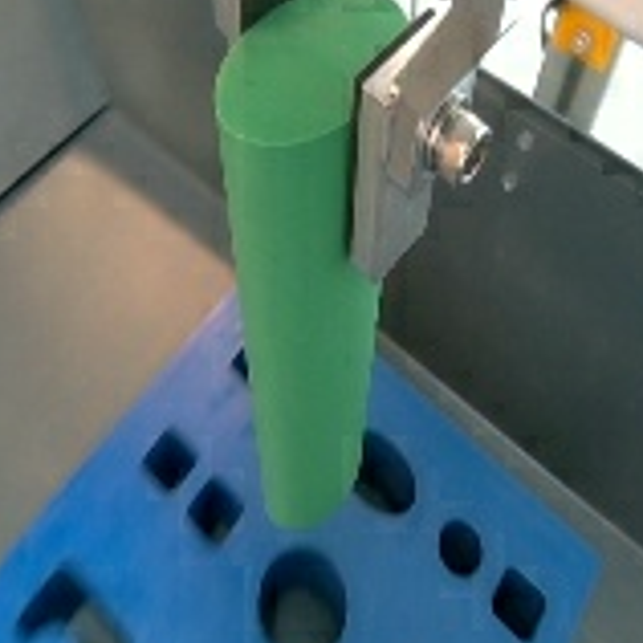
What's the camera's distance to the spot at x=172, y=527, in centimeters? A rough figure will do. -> It's 32 cm away.
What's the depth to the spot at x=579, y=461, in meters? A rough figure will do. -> The camera is 0.39 m from the spot at x=579, y=461.
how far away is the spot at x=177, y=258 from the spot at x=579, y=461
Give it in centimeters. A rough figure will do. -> They're about 28 cm apart.
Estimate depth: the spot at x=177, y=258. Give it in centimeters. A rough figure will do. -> Approximately 45 cm.
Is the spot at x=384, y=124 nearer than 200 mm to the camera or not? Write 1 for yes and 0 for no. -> 1
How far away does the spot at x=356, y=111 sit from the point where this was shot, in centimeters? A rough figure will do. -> The depth is 12 cm.
